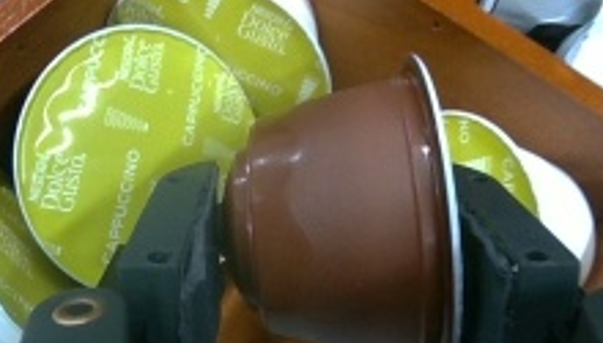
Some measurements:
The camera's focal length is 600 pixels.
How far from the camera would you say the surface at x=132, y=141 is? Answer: Around 11.3 cm
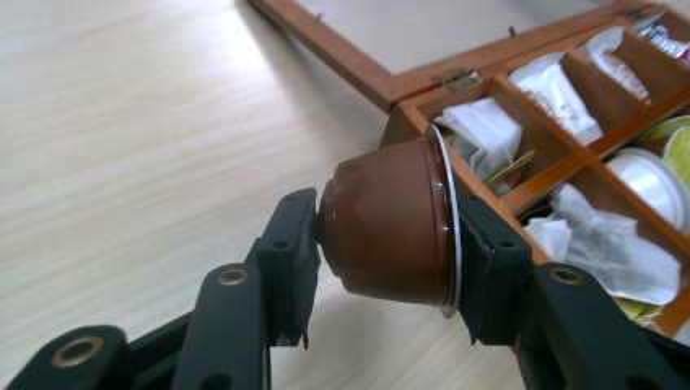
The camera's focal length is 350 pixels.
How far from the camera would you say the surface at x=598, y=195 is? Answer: Around 16.0 cm
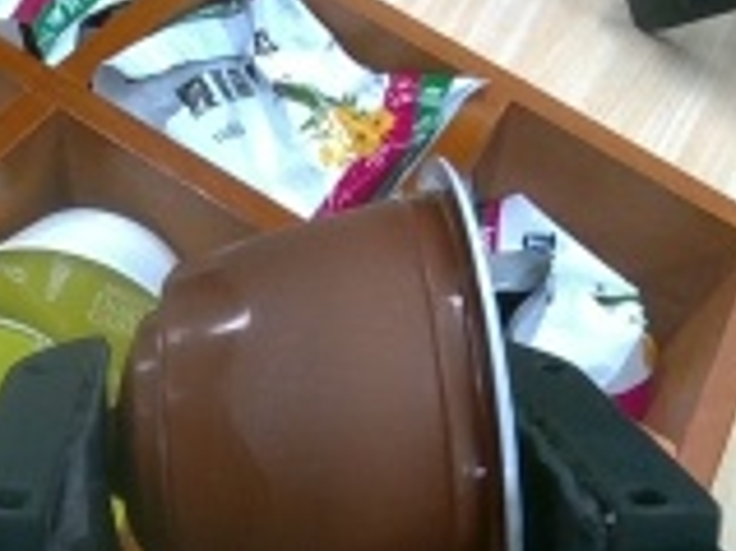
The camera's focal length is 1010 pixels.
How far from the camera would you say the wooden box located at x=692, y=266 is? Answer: Around 21.6 cm
